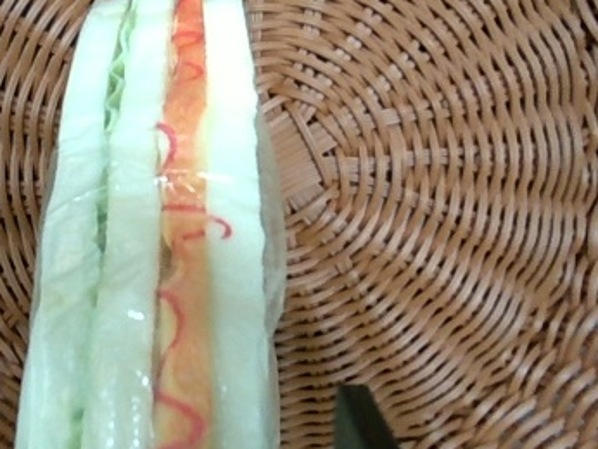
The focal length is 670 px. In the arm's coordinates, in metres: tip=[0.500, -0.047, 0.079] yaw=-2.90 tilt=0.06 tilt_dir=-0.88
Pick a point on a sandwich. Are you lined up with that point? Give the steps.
Sandwich: at (159, 316)
Going straight down, the gripper lands at: (155, 399)
Gap right in the image ≈ 0.004 m
Gap up in the image ≈ 0.029 m
Image right, in the arm's axes = (cos(yaw), sin(yaw)) = (cos(-2.90), sin(-2.90)) = (-0.971, -0.239)
Image up, in the arm's axes = (-sin(yaw), cos(yaw)) = (0.239, -0.971)
Move = gap right × image right + gap up × image up = 0.004 × (-0.971, -0.239) + 0.029 × (0.239, -0.971) = (0.003, -0.029) m
Goal = tip + move = (0.500, -0.047) + (0.003, -0.029) = (0.503, -0.076) m
Distance to move = √(0.003² + (-0.029)²) = 0.029 m
Lined up (within 0.02 m)? 0.029 ≥ 0.02, so no
